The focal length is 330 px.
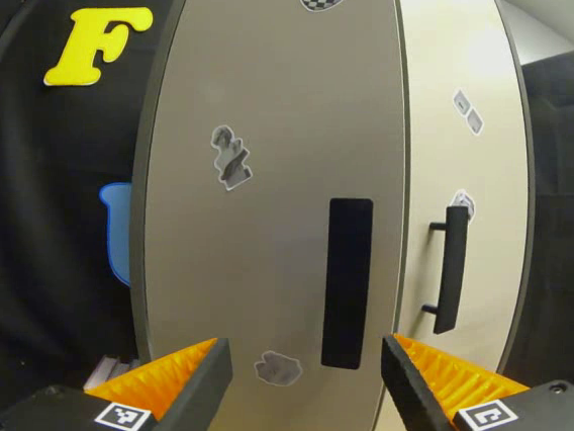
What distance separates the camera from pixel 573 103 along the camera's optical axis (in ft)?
2.659

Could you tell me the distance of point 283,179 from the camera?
0.274 metres

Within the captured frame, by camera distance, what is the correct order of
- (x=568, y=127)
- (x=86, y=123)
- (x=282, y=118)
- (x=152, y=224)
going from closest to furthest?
(x=282, y=118) → (x=152, y=224) → (x=86, y=123) → (x=568, y=127)

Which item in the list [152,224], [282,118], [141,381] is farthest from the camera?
[152,224]

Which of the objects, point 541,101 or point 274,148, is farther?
point 541,101

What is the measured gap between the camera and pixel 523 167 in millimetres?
366

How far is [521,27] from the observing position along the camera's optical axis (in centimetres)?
125.4

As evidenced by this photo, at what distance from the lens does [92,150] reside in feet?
2.344

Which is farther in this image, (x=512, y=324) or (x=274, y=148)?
(x=512, y=324)

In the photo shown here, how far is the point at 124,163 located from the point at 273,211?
63.9 cm

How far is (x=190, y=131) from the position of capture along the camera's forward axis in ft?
1.000

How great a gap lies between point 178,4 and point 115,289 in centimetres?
76.0

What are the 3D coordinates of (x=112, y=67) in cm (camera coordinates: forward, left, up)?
(70.5, 48.8, 44.3)

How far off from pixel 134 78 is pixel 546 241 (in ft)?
4.966

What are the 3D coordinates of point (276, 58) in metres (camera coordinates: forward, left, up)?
(0.270, 0.012, 0.166)

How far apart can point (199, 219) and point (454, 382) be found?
0.265 meters

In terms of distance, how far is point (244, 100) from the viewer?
0.929ft

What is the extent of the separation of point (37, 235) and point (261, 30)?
2.626 feet

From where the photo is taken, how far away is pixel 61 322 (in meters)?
0.699

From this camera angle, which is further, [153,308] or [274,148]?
[153,308]

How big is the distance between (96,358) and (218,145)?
860 millimetres

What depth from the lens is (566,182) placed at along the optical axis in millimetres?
869

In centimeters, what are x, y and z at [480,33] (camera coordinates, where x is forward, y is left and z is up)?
(35.5, -29.6, 31.0)
